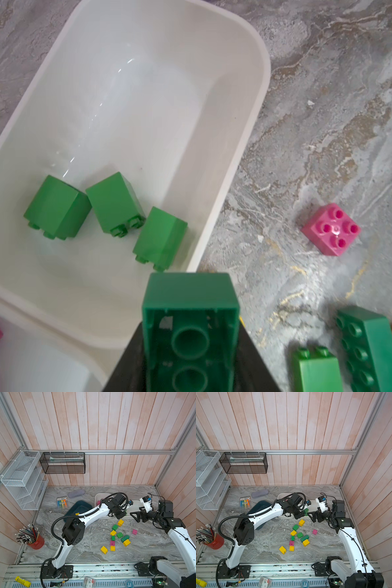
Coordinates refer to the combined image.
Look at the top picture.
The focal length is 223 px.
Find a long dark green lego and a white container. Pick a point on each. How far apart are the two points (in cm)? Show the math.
Long dark green lego: at (189, 307), depth: about 6.9 cm
White container: at (238, 155), depth: about 15.4 cm
Offset across the image: about 7.1 cm
Depth offset = 15.4 - 6.9 = 8.5 cm
Distance = sqrt(offset across the image^2 + depth offset^2) = sqrt(7.1^2 + 8.5^2) = 11.1 cm
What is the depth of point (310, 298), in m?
0.201
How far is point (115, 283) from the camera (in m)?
0.197
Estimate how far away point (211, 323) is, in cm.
7.6
